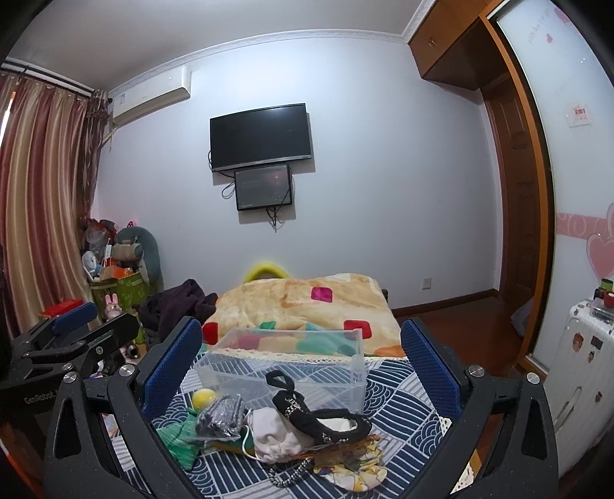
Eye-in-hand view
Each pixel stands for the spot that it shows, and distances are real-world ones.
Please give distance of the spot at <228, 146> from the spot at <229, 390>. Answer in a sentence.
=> They're about 1.64 m apart.
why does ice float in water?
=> Water expands as it freezes, so ice is less dense than liquid water.
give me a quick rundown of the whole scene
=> It's a bedroom with striped curtains on the left, screens on a pale wall and a wooden door on the right. A clear plastic bin and a pile of small items, including a yellow ball and some cloth, sit on a blue and white patterned cover. Black gripper fingers with blue pads frame the view on both sides.
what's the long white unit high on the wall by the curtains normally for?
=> It's an air conditioner, used to cool or heat the room.
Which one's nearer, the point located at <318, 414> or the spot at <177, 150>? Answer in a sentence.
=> The point located at <318, 414> is closest.
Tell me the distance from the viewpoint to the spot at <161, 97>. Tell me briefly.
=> 1.42 m.
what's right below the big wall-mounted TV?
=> A smaller dark screen is mounted on the wall just under the TV.
